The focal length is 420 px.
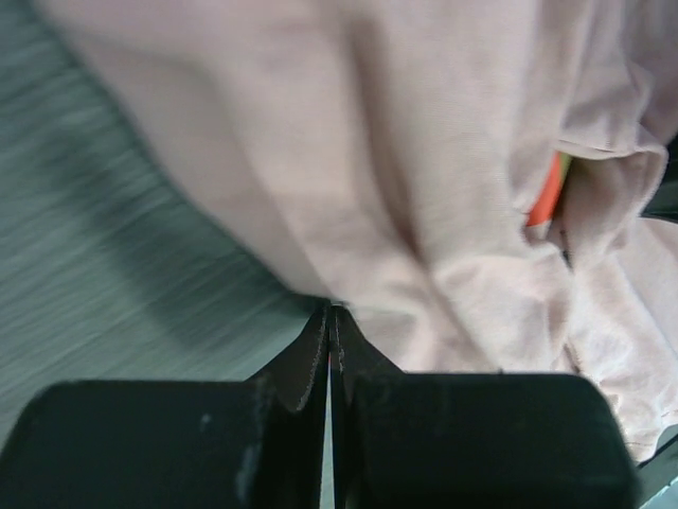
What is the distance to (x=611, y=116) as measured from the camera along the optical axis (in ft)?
0.424

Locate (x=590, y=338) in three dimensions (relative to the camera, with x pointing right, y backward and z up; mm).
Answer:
(125, -206, -41)

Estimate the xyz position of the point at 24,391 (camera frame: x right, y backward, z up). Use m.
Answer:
(-0.091, -0.118, -0.039)

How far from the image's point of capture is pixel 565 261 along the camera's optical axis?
0.153 metres

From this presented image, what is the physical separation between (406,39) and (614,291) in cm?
17.1

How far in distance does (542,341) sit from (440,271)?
0.226 ft

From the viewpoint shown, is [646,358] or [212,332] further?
[646,358]

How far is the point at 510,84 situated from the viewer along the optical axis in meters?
0.102

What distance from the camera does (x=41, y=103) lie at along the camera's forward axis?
0.292 feet

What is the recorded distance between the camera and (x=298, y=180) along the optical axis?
0.109m

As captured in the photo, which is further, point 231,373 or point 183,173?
point 231,373

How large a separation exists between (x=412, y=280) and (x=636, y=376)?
0.693ft

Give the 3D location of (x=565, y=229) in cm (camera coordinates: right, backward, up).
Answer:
(8.2, -15.1, 1.0)

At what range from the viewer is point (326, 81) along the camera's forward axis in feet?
0.311

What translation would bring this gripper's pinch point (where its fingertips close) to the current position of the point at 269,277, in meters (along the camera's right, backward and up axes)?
(-0.019, 0.015, 0.012)

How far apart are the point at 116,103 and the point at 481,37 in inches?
3.33

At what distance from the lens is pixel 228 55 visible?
3.26 inches

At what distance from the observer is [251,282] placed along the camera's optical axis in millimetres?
133

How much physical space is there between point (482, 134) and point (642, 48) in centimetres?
8.9

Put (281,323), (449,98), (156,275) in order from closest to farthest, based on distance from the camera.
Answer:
(449,98), (156,275), (281,323)

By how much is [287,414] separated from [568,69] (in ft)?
0.401

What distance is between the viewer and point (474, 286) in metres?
0.135

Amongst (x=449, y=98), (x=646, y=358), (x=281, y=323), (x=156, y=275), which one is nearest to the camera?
(x=449, y=98)

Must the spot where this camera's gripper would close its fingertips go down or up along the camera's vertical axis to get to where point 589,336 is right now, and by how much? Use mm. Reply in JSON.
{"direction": "down", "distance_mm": 21}

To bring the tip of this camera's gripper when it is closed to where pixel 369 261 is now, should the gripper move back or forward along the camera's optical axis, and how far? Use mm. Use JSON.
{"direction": "back", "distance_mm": 23}

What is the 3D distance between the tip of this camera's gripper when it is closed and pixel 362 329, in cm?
1.4

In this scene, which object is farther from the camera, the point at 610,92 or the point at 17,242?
the point at 610,92
